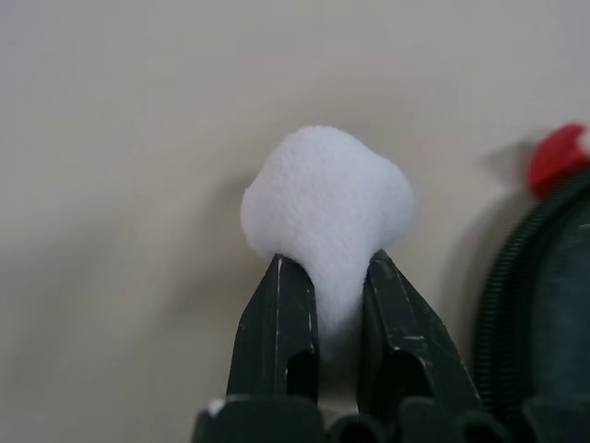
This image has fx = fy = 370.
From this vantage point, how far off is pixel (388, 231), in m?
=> The camera sees pixel (388, 231) at a depth of 0.084 meters.
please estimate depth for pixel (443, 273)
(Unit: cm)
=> Measured from the camera, pixel (443, 273) is 10.8 centimeters away.
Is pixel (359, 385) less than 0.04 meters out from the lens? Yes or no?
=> no
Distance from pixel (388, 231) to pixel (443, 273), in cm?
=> Measured point to point, pixel (443, 273) and pixel (388, 231) are 3.6 centimeters apart.
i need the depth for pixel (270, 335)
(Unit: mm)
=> Along the camera's viewing axis, pixel (270, 335) is 61 millimeters out.
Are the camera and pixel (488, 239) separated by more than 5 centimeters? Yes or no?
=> yes
